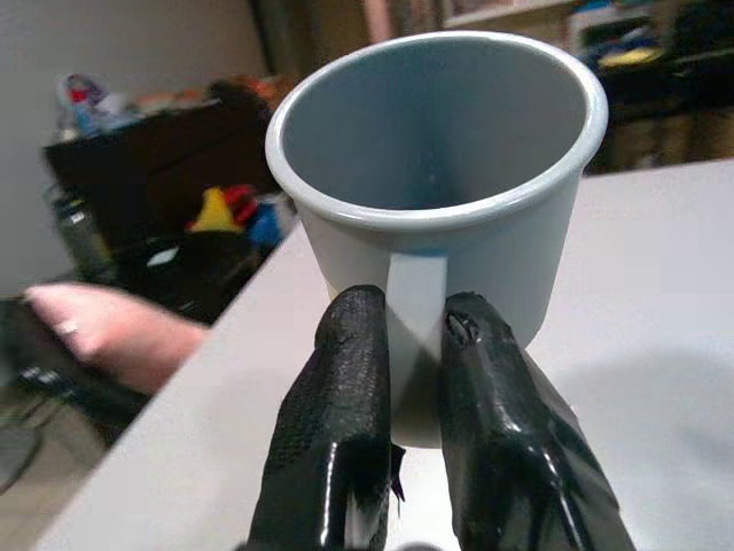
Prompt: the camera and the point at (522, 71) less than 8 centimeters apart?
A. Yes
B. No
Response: B.

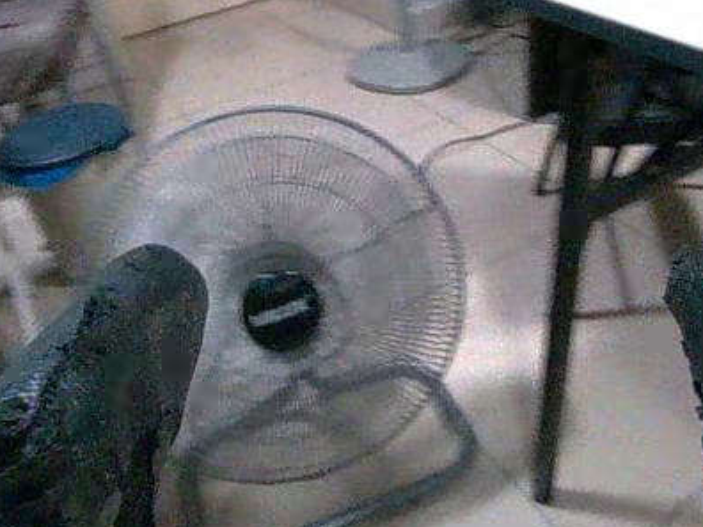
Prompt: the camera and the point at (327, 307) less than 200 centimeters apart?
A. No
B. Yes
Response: B.

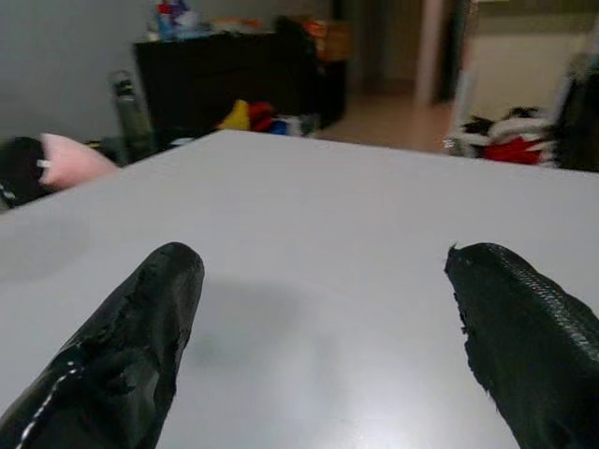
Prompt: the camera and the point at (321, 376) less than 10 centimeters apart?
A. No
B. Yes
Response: A.

